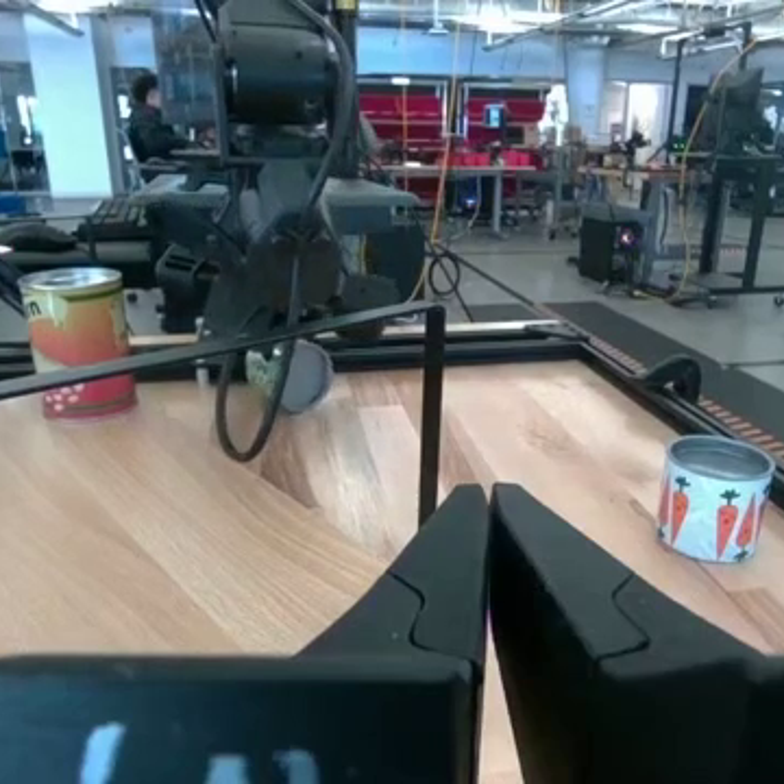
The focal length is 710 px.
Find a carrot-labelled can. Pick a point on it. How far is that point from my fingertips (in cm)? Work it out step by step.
Where the fingertips would meet: pixel (491, 521), depth ≈ 10.9 cm
Carrot-labelled can: pixel (719, 471), depth ≈ 44.0 cm
Ahead = object depth − fingertip depth = 44.0 − 10.9 = 33.1 cm
Right of the fingertips ≈ 17.4 cm
Down from the fingertips ≈ 2.6 cm
Distance = √(ahead² + right² + down²) = √(33.1² + 17.4² + 2.6²) = 37.5 cm
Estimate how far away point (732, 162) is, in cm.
447.4
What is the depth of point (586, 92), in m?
4.533
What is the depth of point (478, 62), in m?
4.440
